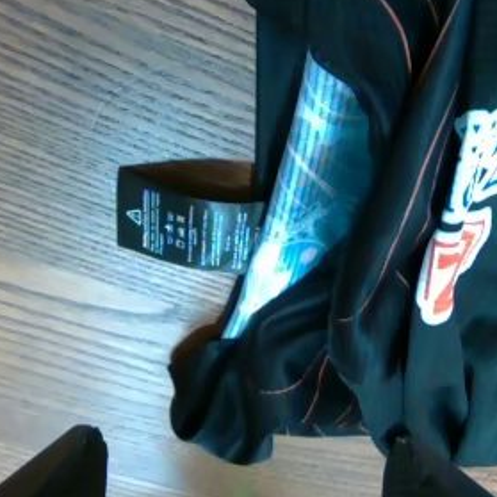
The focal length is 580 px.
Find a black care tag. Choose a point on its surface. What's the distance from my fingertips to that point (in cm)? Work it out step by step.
Where the fingertips would meet: pixel (243, 457), depth ≈ 9.5 cm
Black care tag: pixel (195, 232), depth ≈ 17.7 cm
Ahead = object depth − fingertip depth = 17.7 − 9.5 = 8.2 cm
Right of the fingertips ≈ -1.6 cm
Down from the fingertips ≈ -4.0 cm
Total distance = √(ahead² + right² + down²) = √(8.2² + (-1.6)² + (-4.0)²) = 9.3 cm
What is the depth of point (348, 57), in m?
0.127
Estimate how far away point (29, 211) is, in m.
0.185
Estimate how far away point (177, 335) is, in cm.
21.7
